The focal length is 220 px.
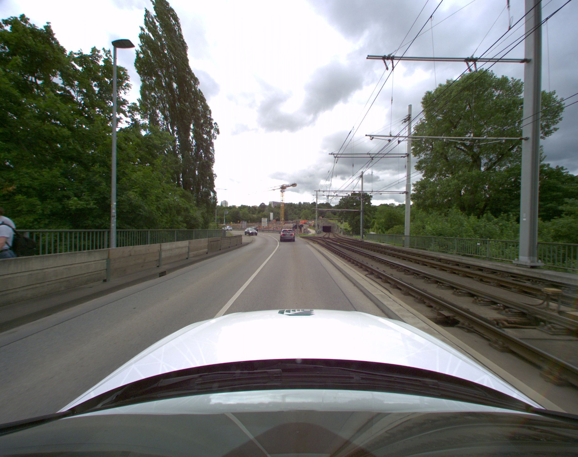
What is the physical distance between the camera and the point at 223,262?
9.96 meters

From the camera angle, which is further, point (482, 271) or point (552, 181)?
point (552, 181)

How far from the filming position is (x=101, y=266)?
528 centimetres

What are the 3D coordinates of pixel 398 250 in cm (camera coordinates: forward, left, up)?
(1529, -747, -163)

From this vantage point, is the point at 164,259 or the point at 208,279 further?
the point at 164,259

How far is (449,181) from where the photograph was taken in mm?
30908

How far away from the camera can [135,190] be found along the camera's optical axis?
29.4 feet

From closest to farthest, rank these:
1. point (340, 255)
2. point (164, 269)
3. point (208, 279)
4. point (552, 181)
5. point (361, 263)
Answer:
1. point (208, 279)
2. point (164, 269)
3. point (361, 263)
4. point (340, 255)
5. point (552, 181)

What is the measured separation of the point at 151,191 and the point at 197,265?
5555 millimetres

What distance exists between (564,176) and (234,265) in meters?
41.5

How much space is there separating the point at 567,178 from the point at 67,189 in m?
47.6

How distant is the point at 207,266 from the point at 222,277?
213 centimetres

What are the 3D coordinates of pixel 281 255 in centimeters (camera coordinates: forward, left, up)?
(1242, 65, -160)

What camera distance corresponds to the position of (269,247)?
58.3 ft

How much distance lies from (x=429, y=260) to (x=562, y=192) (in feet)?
103

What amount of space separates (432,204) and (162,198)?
35115 millimetres

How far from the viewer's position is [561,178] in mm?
27202

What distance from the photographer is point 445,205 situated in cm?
3178

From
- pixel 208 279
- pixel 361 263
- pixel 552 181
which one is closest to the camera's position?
pixel 208 279

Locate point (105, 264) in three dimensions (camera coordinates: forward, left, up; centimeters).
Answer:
(535, 465, -90)

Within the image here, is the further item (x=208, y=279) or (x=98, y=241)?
(x=98, y=241)

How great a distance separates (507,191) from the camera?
3112cm

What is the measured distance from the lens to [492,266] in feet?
30.0
